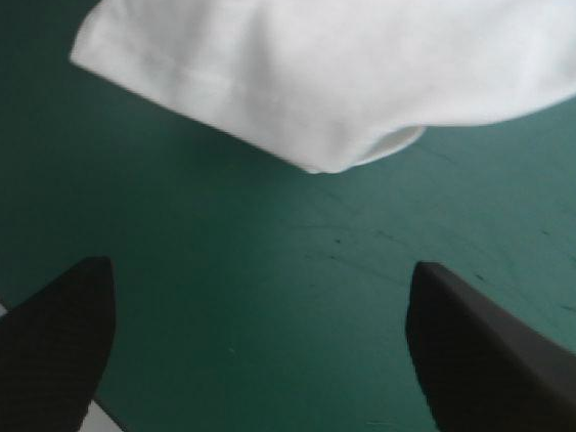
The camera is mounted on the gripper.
Question: whats the distance to the T-shirt near (340, 52) from the gripper fingers
Answer: 4.6 inches

